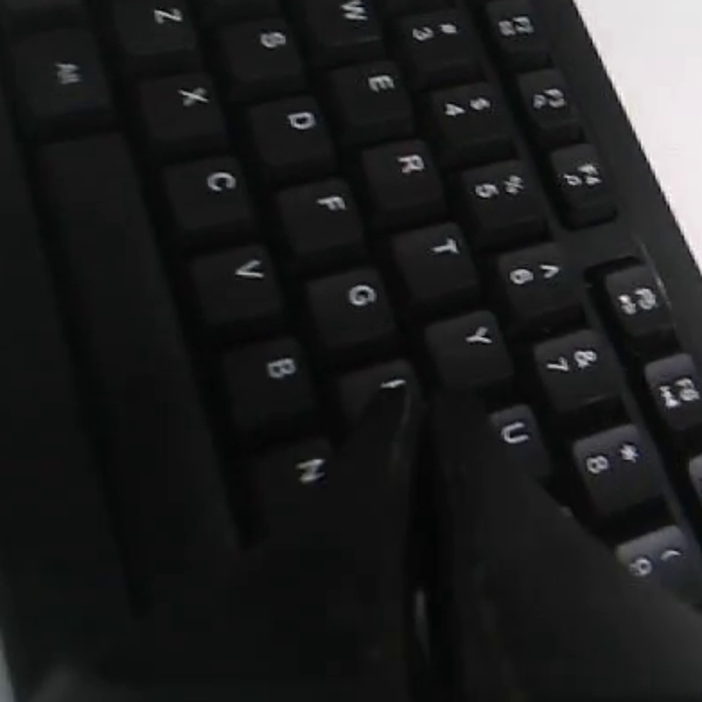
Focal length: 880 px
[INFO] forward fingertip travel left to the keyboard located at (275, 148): 0.068 m
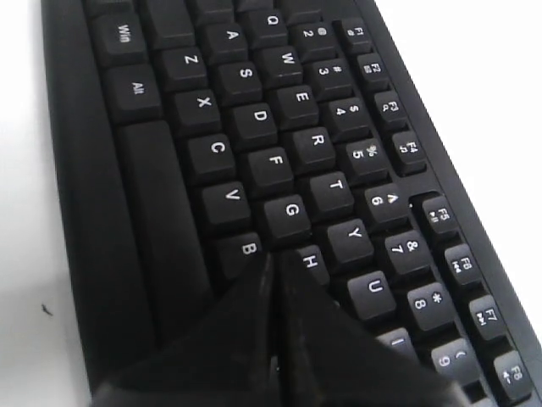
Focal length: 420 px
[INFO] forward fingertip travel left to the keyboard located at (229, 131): 0.048 m
